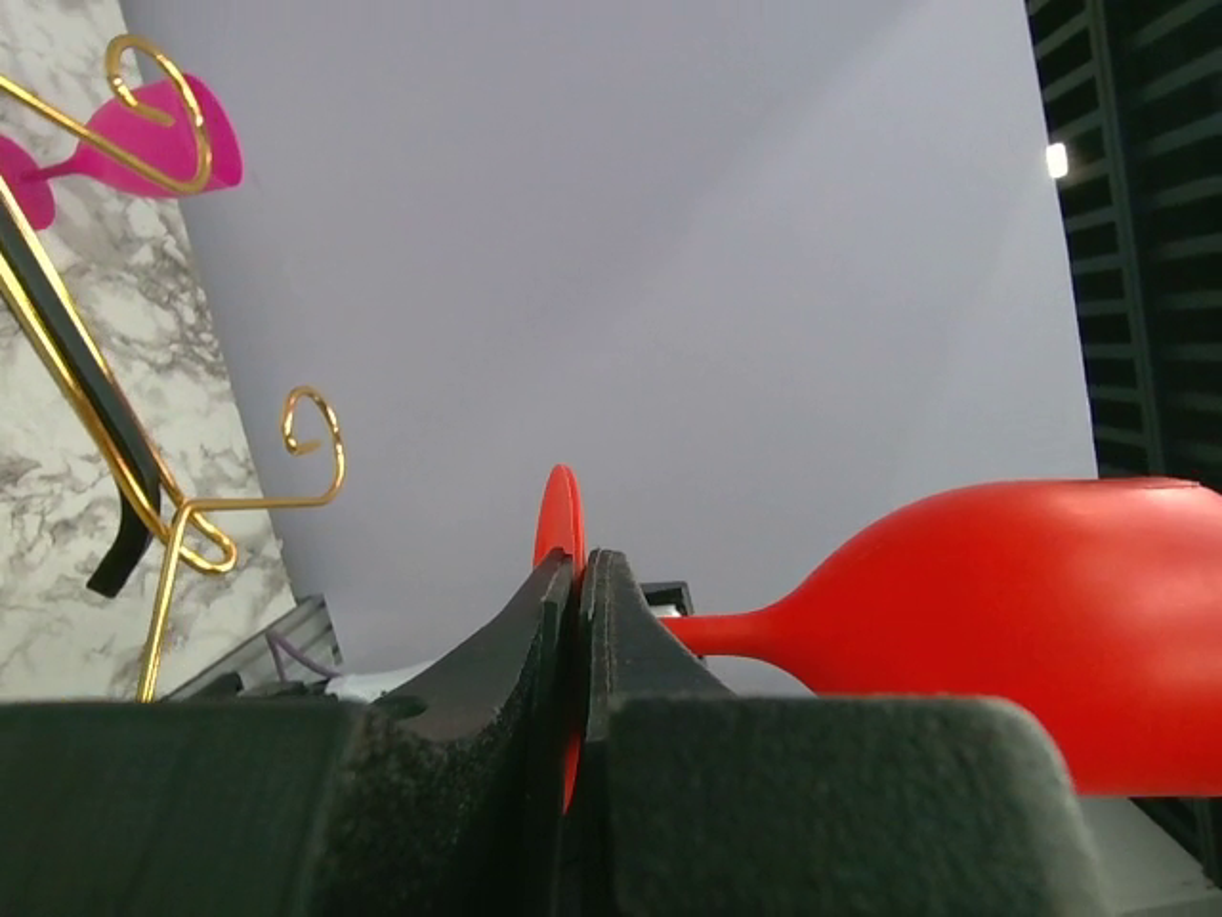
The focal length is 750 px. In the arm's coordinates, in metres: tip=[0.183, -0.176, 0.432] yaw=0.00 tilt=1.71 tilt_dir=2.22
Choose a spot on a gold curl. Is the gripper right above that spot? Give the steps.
Gold curl: pixel (201, 505)
Where the gripper would land: left of the picture
Offset right in the picture ≈ -0.014 m, ignoring height (the point only appears right of the landing spot because of the viewpoint)
Offset up in the picture ≈ 0.112 m
Picture right, in the arm's axes = (cos(yaw), sin(yaw)) = (cos(0.00), sin(0.00)) = (1.000, 0.000)
Picture up, in the arm's axes = (-sin(yaw), cos(yaw)) = (0.000, 1.000)
Move = offset right * picture right + offset up * picture up = -0.014 * (1.000, 0.000) + 0.112 * (0.000, 1.000) = (-0.014, 0.112) m
Goal = tip + move = (0.183, -0.176) + (-0.014, 0.112) = (0.169, -0.064) m
Distance to move = sqrt((-0.014)^2 + 0.112^2) = 0.113 m
Lined up (within 0.02 m)? 0.113 >= 0.02, so no
